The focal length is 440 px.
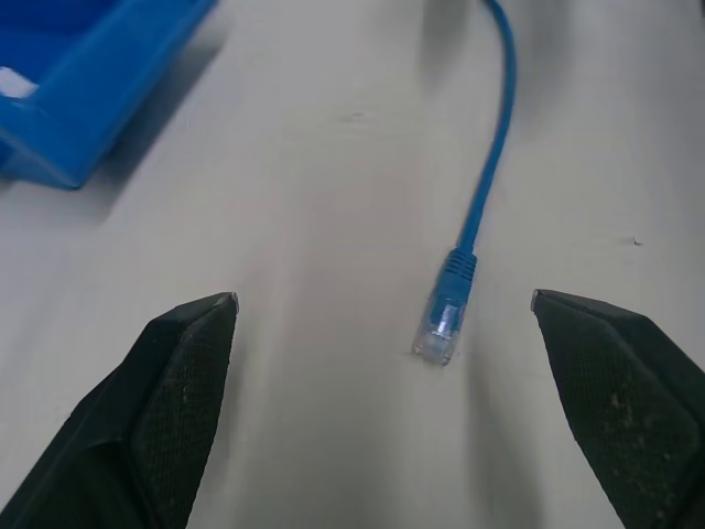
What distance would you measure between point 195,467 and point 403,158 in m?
0.149

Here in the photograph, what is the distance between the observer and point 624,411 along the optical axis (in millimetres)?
69

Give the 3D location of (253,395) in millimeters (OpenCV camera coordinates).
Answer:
(-32, 42, 143)

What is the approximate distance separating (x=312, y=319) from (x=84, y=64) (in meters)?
0.120

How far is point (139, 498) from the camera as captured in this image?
0.197 feet

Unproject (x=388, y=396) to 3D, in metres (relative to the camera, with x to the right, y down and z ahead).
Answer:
(0.012, 0.042, 0.140)

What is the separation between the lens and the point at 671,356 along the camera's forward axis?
6.6cm

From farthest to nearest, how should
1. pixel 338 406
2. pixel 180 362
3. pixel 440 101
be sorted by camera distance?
pixel 440 101, pixel 338 406, pixel 180 362

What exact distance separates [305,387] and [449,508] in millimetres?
56

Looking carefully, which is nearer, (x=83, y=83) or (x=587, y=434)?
(x=587, y=434)

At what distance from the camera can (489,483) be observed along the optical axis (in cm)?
12.4

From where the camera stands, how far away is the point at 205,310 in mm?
85

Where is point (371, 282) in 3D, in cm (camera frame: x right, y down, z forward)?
(0.7, 0.6, 16.1)

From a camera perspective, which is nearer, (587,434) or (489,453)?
(587,434)

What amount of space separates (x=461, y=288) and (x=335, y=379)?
5.2cm

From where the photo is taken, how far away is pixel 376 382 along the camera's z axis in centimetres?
14.2

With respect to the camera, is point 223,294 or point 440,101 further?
point 440,101

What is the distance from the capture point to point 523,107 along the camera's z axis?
0.197m

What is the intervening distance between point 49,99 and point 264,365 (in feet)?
0.372

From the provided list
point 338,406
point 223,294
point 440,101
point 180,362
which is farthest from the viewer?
point 440,101

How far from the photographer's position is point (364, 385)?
0.467ft

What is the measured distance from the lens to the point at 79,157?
156 millimetres
